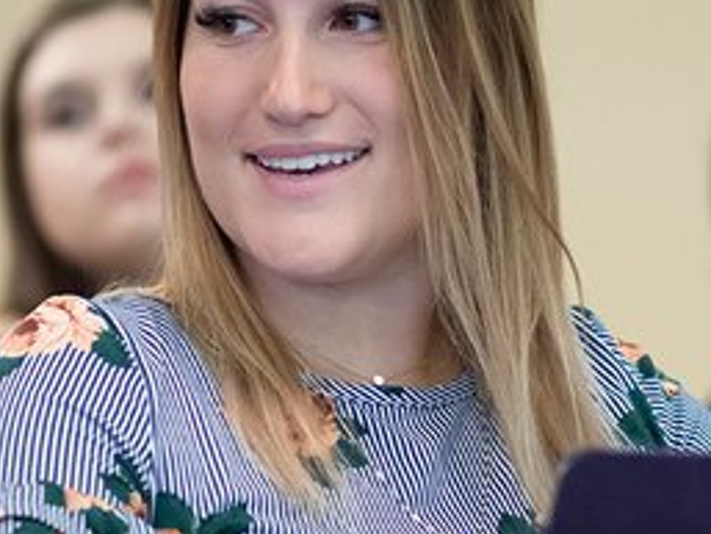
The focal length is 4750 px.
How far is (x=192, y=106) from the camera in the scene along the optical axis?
3.44 m

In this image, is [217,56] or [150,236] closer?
[217,56]

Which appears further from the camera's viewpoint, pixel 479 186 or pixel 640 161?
pixel 640 161

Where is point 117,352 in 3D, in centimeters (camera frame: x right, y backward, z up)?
(-16, -327, -6)

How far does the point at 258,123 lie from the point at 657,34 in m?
4.63

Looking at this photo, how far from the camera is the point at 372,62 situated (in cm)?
338

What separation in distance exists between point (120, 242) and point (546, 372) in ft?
11.7

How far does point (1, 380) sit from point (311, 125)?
1.05 ft

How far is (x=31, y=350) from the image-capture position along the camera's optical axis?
324cm

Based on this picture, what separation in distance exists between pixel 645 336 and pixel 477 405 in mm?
4603

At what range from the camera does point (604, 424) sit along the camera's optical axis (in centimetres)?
361

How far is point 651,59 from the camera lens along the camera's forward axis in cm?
798

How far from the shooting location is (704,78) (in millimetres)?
7864

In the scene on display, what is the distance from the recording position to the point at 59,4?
24.1 ft

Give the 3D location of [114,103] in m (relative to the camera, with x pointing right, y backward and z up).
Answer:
(-0.36, -7.19, 0.25)

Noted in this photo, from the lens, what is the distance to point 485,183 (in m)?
3.52

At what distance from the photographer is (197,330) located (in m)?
3.42

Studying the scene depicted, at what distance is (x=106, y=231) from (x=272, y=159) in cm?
373

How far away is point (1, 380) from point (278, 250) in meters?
0.30

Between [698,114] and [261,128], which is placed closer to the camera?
[261,128]

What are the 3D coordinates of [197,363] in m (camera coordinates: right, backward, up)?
(-0.11, -3.37, -0.07)
